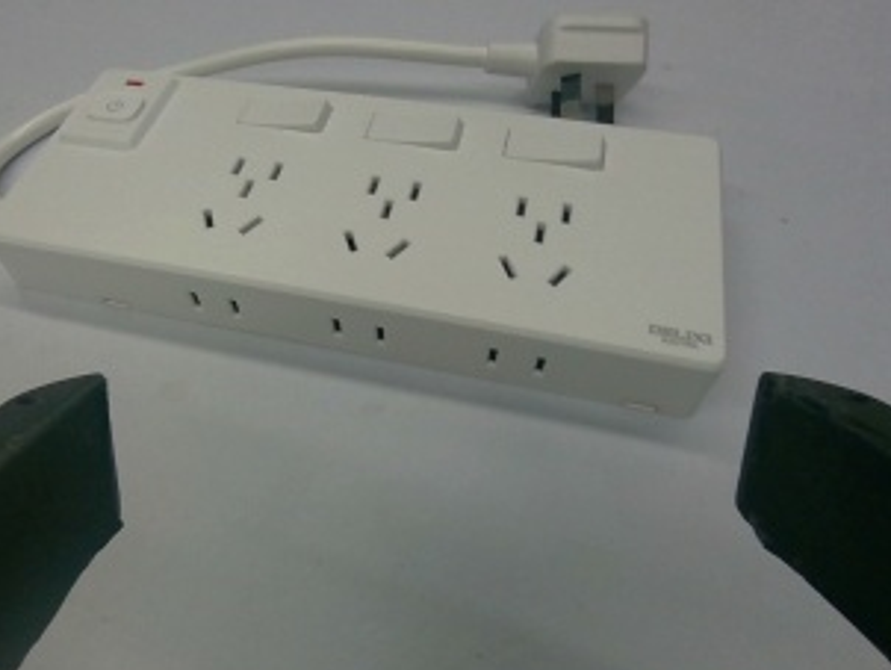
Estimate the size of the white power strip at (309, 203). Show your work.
Actual span: about 21.0 cm
Endpoints: (42, 151), (720, 283)
Span in pixels = sqrt((720 - 42)^2 + (283 - 151)^2) = 691 px
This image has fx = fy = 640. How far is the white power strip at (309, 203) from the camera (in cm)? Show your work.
Depth = focal length * actual span / span in pixels = 640 * 21.0 / 691 = 19.5 cm
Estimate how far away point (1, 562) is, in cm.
6.8
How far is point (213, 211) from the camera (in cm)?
19.2
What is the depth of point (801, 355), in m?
0.18
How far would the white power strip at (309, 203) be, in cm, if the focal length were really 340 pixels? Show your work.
Depth = focal length * actual span / span in pixels = 340 * 21.0 / 691 = 10.3 cm
